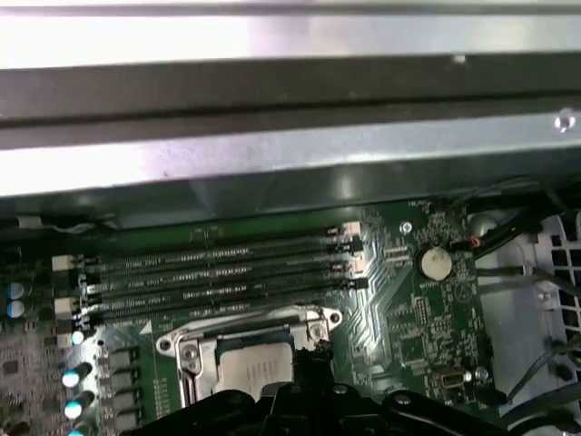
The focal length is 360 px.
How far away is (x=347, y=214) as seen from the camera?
21.6cm

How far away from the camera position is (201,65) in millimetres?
56

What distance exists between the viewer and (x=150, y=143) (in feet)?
0.182

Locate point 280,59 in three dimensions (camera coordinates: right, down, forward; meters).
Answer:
(-0.002, -0.027, 0.059)

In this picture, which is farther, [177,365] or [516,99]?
[177,365]

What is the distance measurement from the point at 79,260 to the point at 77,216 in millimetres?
30

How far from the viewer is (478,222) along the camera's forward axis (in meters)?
0.248

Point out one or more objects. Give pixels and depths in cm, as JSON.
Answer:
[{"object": "cpu", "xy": [255, 372], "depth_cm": 19.1}]

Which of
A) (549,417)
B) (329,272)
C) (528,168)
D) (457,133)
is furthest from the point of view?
(549,417)

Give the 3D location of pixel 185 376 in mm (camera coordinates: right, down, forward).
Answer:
(-55, 81, 189)

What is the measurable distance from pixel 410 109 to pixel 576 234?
0.756 ft

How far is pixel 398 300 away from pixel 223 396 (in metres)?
0.139

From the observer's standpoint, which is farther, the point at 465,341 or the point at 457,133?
the point at 465,341

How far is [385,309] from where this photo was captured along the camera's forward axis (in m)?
0.215

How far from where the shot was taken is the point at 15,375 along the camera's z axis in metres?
0.180

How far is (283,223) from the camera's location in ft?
0.684

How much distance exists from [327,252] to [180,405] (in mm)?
115

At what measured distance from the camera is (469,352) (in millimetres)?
222
